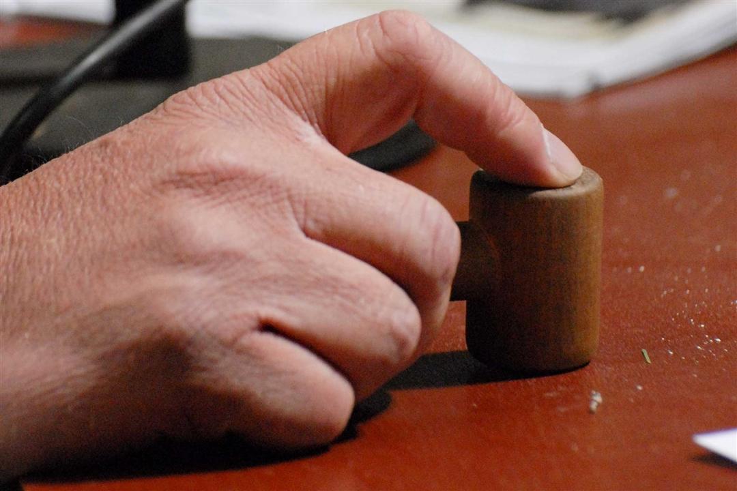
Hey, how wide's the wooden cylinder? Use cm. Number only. 3.5
